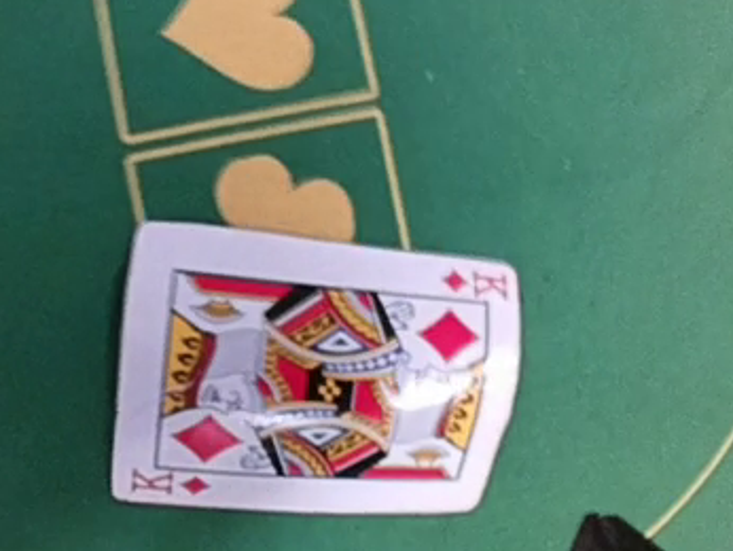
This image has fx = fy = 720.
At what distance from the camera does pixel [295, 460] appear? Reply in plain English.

The depth at pixel [295, 460] is 153 millimeters.

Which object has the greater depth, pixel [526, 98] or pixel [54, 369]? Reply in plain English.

Looking at pixel [526, 98] and pixel [54, 369], the one further back is pixel [526, 98].

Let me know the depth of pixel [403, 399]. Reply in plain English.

The picture puts pixel [403, 399] at a depth of 156 millimeters.

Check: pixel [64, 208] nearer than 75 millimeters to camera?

Nope.

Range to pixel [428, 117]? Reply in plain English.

Along the camera's viewing axis, pixel [428, 117] is 156 millimeters out.

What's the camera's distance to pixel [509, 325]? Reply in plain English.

Looking through the camera, pixel [509, 325] is about 165 millimeters away.

